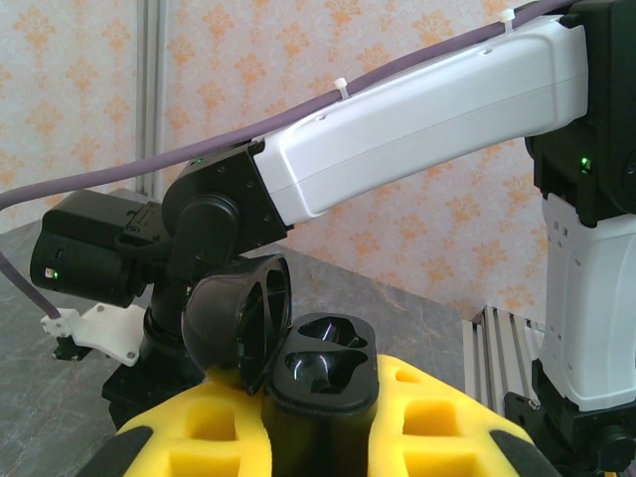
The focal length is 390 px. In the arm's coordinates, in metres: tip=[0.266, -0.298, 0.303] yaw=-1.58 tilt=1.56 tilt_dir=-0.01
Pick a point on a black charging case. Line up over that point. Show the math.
Black charging case: pixel (320, 371)
Where the gripper would land: (318, 384)
Offset right in the picture ≈ -0.003 m
Offset up in the picture ≈ -0.009 m, ignoring height (the point only appears above the landing spot because of the viewpoint)
Picture right, in the arm's axes = (cos(yaw), sin(yaw)) = (cos(-1.58), sin(-1.58)) = (-0.009, -1.000)
Picture up, in the arm's axes = (-sin(yaw), cos(yaw)) = (1.000, -0.009)
Move = offset right × picture right + offset up × picture up = -0.003 × (-0.009, -1.000) + (-0.009) × (1.000, -0.009) = (-0.009, 0.003) m
New position = tip + move = (0.266, -0.298) + (-0.009, 0.003) = (0.257, -0.295) m
Length of the move = √((-0.009)² + 0.003²) = 0.009 m
Lined up before moving (within 0.02 m)? 0.009 < 0.02, so yes
